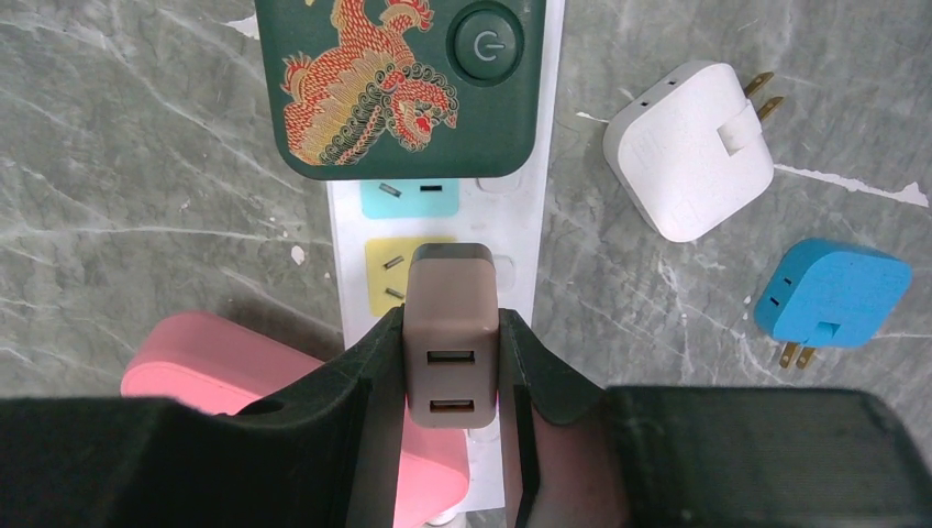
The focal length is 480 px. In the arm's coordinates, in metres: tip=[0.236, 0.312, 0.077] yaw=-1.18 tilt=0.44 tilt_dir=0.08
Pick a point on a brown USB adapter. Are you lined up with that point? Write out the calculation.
Brown USB adapter: at (451, 303)
Where the gripper would land: (456, 321)
Gap right in the picture ≈ -0.002 m
Gap up in the picture ≈ 0.015 m
Picture right, in the arm's axes = (cos(yaw), sin(yaw)) = (cos(-1.18), sin(-1.18)) = (0.381, -0.925)
Picture up, in the arm's axes = (-sin(yaw), cos(yaw)) = (0.925, 0.381)
Move = gap right × picture right + gap up × picture up = -0.002 × (0.381, -0.925) + 0.015 × (0.925, 0.381) = (0.013, 0.008) m
New position = tip + move = (0.236, 0.312) + (0.013, 0.008) = (0.249, 0.320) m
Length of the move = √(0.013² + 0.008²) = 0.015 m
Lined up (within 0.02 m)? 0.015 < 0.02, so yes
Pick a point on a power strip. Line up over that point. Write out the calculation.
Power strip: at (496, 219)
Where the gripper would land: (456, 321)
Gap right in the picture ≈ 0.019 m
Gap up in the picture ≈ 0.019 m
Picture right, in the arm's axes = (cos(yaw), sin(yaw)) = (cos(-1.18), sin(-1.18)) = (0.381, -0.925)
Picture up, in the arm's axes = (-sin(yaw), cos(yaw)) = (0.925, 0.381)
Move = gap right × picture right + gap up × picture up = 0.019 × (0.381, -0.925) + 0.019 × (0.925, 0.381) = (0.025, -0.010) m
New position = tip + move = (0.236, 0.312) + (0.025, -0.010) = (0.261, 0.302) m
Length of the move = √(0.025² + (-0.010)²) = 0.027 m
Already lined up (within 0.02 m)? 0.027 ≥ 0.02, so no
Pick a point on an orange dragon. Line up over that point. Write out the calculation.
Orange dragon: at (364, 90)
Where the gripper would land: (456, 321)
Gap right in the picture ≈ -0.020 m
Gap up in the picture ≈ 0.071 m
Picture right, in the arm's axes = (cos(yaw), sin(yaw)) = (cos(-1.18), sin(-1.18)) = (0.381, -0.925)
Picture up, in the arm's axes = (-sin(yaw), cos(yaw)) = (0.925, 0.381)
Move = gap right × picture right + gap up × picture up = -0.020 × (0.381, -0.925) + 0.071 × (0.925, 0.381) = (0.058, 0.046) m
New position = tip + move = (0.236, 0.312) + (0.058, 0.046) = (0.294, 0.358) m
Length of the move = √(0.058² + 0.046²) = 0.074 m
Already lined up (within 0.02 m)? 0.074 ≥ 0.02, so no
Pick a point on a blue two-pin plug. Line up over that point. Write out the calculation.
Blue two-pin plug: at (840, 283)
Where the gripper would land: (456, 321)
Gap right in the picture ≈ 0.197 m
Gap up in the picture ≈ -0.029 m, ignoring height (the point only appears above the landing spot because of the viewpoint)
Picture right, in the arm's axes = (cos(yaw), sin(yaw)) = (cos(-1.18), sin(-1.18)) = (0.381, -0.925)
Picture up, in the arm's axes = (-sin(yaw), cos(yaw)) = (0.925, 0.381)
Move = gap right × picture right + gap up × picture up = 0.197 × (0.381, -0.925) + (-0.029) × (0.925, 0.381) = (0.048, -0.193) m
New position = tip + move = (0.236, 0.312) + (0.048, -0.193) = (0.284, 0.119) m
Length of the move = √(0.048² + (-0.193)²) = 0.199 m
Already lined up (within 0.02 m)? 0.199 ≥ 0.02, so no
